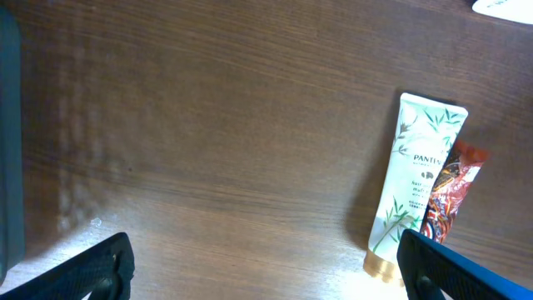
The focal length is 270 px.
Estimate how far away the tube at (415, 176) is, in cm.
30.7
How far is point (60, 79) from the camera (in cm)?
30.6
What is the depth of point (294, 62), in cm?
30.4
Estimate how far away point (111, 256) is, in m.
0.084
